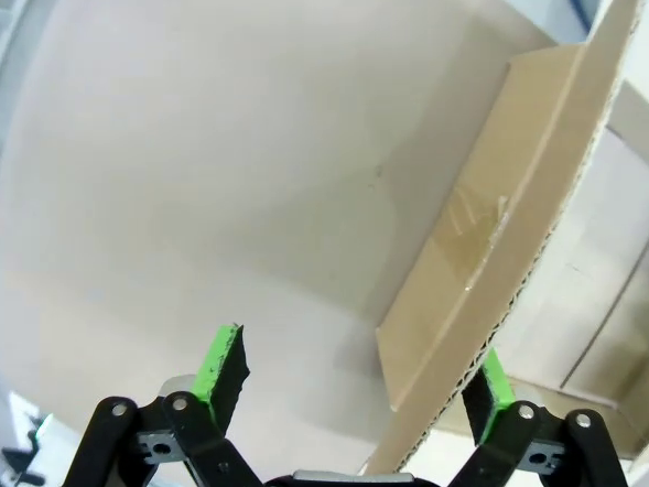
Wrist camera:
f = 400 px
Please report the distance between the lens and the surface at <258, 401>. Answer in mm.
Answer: Roughly 361 mm.
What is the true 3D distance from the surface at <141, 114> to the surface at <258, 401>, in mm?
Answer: Looks like 277 mm.
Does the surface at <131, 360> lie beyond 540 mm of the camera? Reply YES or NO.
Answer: NO.
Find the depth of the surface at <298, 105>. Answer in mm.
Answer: 278 mm or so.
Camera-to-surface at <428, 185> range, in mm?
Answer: Depth: 295 mm.
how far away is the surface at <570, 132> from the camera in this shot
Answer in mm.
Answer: Roughly 145 mm.
